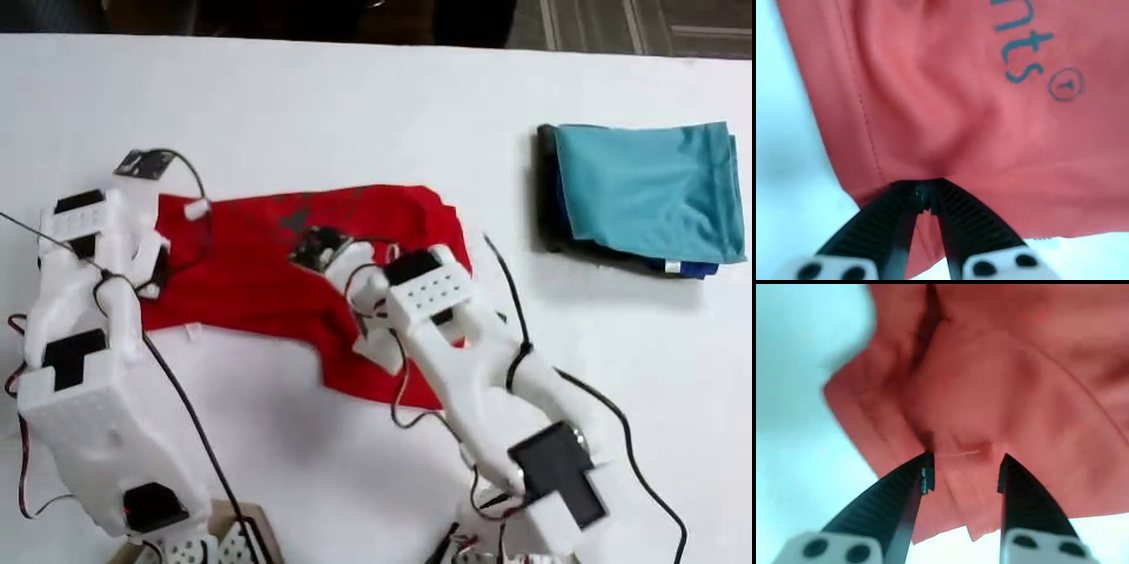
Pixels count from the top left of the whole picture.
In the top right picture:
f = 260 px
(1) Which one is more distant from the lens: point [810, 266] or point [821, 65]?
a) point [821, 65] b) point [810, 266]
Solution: a)
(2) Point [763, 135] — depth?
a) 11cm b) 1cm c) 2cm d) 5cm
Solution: a)
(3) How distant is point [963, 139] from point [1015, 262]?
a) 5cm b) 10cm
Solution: a)
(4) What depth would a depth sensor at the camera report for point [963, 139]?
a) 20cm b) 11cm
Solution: b)
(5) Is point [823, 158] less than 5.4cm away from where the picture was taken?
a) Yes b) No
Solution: b)
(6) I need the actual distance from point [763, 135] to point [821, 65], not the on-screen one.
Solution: 4cm
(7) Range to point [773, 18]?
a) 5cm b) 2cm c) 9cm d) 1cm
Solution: c)
